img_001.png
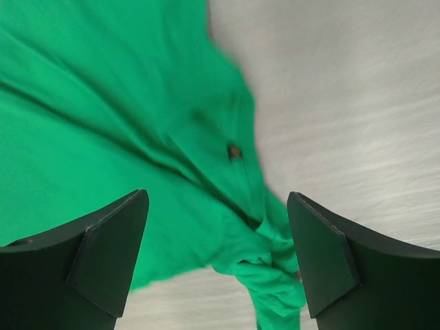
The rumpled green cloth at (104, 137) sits 0.291 meters from the camera.
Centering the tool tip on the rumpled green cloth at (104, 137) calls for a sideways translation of 0.125 meters to the left.
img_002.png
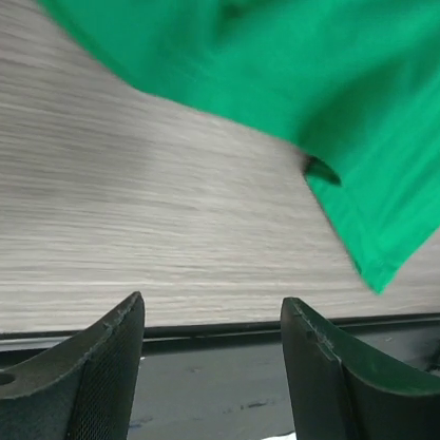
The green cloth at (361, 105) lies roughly 0.136 meters from the fingertips.
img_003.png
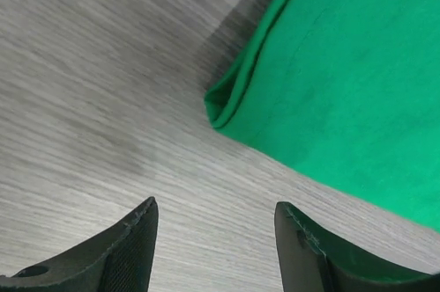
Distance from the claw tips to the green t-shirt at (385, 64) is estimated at 0.099 meters.
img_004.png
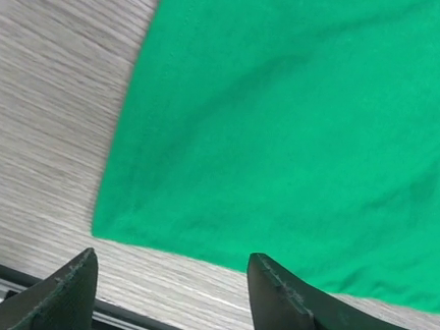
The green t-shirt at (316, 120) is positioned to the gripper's right.
